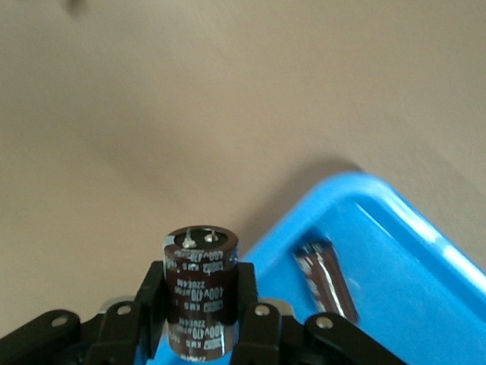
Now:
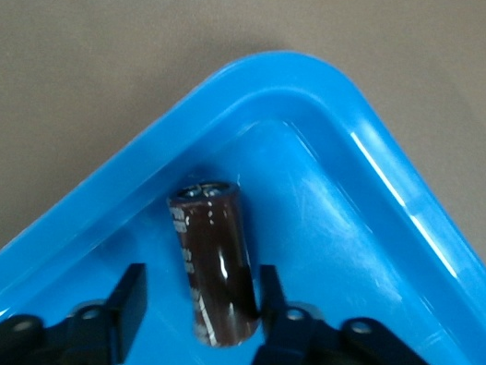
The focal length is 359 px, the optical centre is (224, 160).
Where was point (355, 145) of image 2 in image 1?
[394, 214]
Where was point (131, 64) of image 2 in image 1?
[258, 178]
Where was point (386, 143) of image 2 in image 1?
[411, 212]
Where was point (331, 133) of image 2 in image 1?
[380, 208]
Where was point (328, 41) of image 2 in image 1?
[370, 151]
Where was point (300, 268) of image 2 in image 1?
[373, 284]
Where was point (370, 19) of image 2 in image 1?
[392, 136]
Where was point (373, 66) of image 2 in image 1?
[399, 161]
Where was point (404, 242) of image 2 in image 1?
[434, 263]
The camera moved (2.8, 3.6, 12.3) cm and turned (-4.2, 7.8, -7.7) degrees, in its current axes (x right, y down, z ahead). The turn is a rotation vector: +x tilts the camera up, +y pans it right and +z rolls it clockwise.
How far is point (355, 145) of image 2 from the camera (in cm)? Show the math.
In image 1: (394, 214)
Lens distortion: small
With the camera's turn undone = (394, 214) rotated by (4.2, -7.8, 7.7) degrees = (330, 203)
Parallax in y = 203 − 145 = 58 px
Pixels from centre = 203 − 160 = 43 px
Depth = (focal length × move down − pixels from centre × move ahead) ÷ parallax = (359 × 3.6 − 43 × 12.3) ÷ 58 = (1292.4 − 528.9) ÷ 58 = 763.5 ÷ 58 = 13.2 cm
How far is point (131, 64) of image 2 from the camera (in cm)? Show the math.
In image 1: (258, 178)
Lens distortion: small
With the camera's turn undone = (258, 178) rotated by (4.2, -7.8, 7.7) degrees = (208, 153)
Parallax in y = 153 − 64 = 89 px
Pixels from centre = 153 − 160 = -7 px
Depth = (focal length × move down − pixels from centre × move ahead) ÷ parallax = (359 × 3.6 − (-7) × 12.3) ÷ 89 = (1292.4 − (-86.1)) ÷ 89 = 1378.5 ÷ 89 = 15.5 cm
